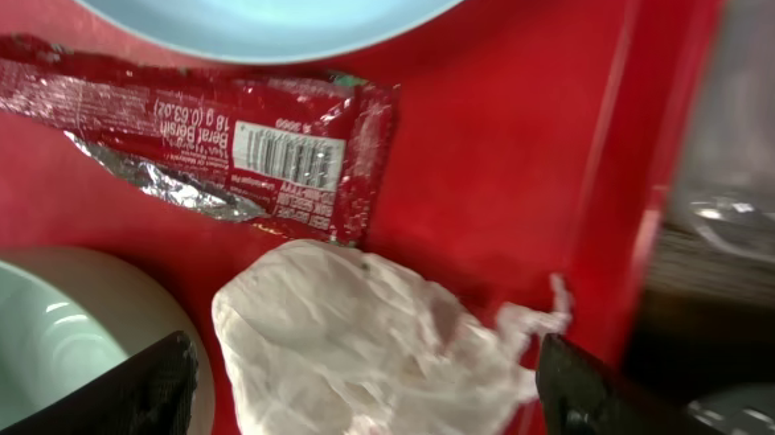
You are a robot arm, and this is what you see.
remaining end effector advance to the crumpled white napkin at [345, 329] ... 1.0 centimeters
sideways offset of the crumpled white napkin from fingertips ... Left by 0.5 centimeters
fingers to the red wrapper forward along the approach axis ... 5.1 centimeters
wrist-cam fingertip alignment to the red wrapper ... Left by 5.3 centimeters and up by 3.6 centimeters
